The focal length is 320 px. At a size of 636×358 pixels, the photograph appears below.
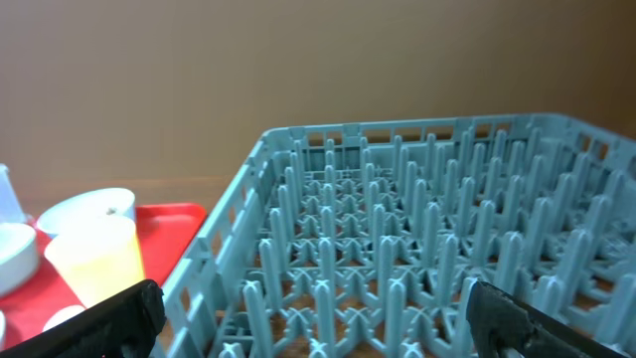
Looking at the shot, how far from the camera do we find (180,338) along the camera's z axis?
23.3cm

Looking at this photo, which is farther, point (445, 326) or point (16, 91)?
point (16, 91)

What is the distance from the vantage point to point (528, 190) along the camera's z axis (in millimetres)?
429

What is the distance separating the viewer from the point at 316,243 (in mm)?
400

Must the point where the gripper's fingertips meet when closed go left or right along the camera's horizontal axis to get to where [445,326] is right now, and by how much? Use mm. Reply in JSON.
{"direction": "right", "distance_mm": 115}

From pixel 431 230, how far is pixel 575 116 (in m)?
0.425

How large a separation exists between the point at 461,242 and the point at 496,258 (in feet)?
0.129

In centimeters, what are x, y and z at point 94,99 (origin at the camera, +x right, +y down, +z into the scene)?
(-41.5, -14.8, 60.3)

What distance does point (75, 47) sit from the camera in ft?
1.854

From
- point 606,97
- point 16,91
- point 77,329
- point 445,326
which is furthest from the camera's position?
point 16,91

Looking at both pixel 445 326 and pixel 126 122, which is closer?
pixel 445 326

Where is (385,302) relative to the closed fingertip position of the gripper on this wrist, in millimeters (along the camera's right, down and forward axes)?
(66, 82, 208)

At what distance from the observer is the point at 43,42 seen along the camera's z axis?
566mm

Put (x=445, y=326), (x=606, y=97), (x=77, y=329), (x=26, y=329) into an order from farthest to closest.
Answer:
1. (x=606, y=97)
2. (x=26, y=329)
3. (x=445, y=326)
4. (x=77, y=329)

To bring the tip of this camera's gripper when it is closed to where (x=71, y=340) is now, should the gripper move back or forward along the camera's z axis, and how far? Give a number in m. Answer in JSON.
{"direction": "back", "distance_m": 0.034}

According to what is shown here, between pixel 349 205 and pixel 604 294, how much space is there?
285mm

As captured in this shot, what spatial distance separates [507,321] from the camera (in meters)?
0.076

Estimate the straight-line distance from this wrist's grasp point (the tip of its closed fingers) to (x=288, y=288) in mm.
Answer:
268

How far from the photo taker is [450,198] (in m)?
0.433

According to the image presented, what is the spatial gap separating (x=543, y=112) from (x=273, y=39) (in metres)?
0.479

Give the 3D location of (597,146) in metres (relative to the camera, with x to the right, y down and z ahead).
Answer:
(0.389, -0.043, 0.438)

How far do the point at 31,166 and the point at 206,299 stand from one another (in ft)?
2.172

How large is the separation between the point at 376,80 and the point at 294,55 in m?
0.144

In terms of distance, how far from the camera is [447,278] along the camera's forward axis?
0.947 ft

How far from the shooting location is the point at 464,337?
0.251 meters

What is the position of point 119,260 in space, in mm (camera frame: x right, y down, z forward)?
(-192, 80, 315)

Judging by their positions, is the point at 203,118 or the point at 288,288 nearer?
the point at 288,288
